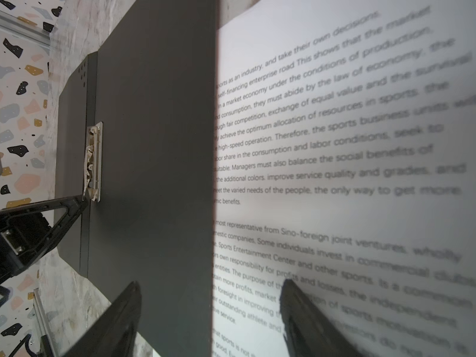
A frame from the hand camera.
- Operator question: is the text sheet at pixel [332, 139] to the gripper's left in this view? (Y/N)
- N.
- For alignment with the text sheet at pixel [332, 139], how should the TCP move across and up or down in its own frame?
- 5.2 centimetres to the right, then 6.3 centimetres up.
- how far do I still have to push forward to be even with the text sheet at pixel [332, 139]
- Roughly 2.0 centimetres.
